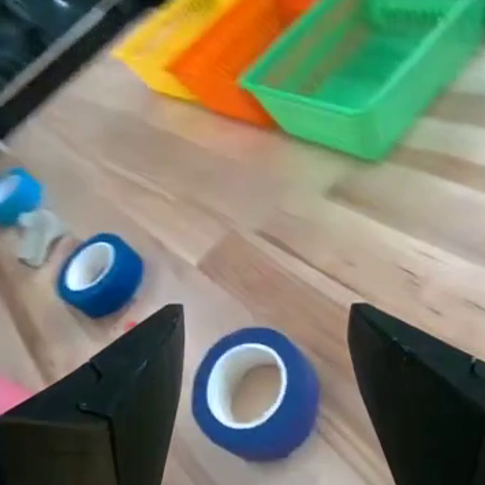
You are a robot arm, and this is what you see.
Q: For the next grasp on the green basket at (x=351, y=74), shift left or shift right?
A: right
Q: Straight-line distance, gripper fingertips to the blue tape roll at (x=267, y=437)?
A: 0.115 m
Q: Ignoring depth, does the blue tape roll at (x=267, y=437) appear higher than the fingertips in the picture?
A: no
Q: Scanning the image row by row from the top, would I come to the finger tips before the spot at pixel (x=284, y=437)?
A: yes
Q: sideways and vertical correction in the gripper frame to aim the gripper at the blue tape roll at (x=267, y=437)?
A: 0.005 m right, 0.097 m down
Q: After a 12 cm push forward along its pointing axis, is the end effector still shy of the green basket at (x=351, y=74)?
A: yes
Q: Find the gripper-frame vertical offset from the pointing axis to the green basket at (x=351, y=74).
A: 0.060 m up
